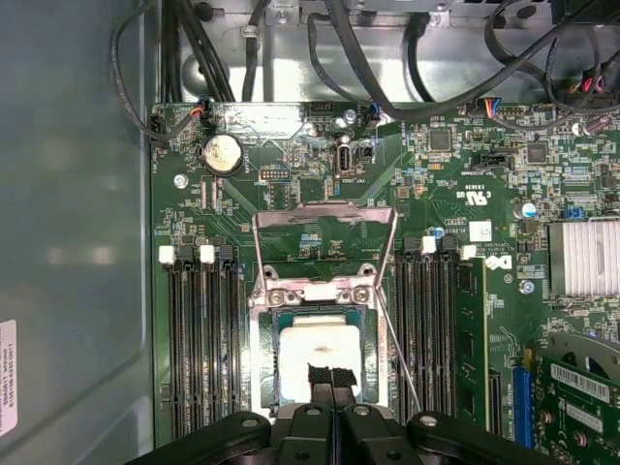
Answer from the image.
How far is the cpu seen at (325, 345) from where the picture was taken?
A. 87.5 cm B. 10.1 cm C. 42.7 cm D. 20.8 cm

D.

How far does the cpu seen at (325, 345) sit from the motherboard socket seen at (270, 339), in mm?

30 mm

